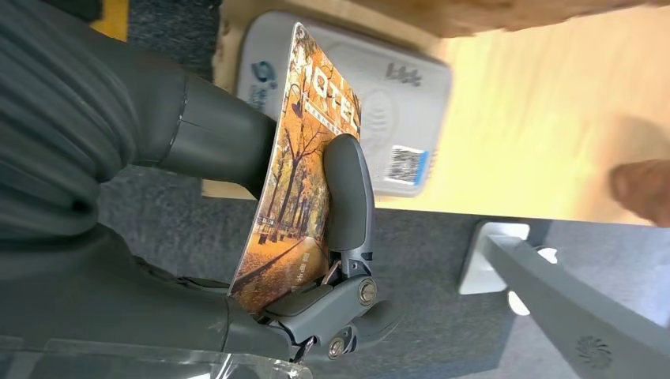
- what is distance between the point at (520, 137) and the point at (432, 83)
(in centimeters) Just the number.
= 13.3
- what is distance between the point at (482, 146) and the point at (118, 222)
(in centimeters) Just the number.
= 95.7
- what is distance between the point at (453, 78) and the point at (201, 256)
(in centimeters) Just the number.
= 99.0
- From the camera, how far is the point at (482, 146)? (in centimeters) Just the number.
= 27.6
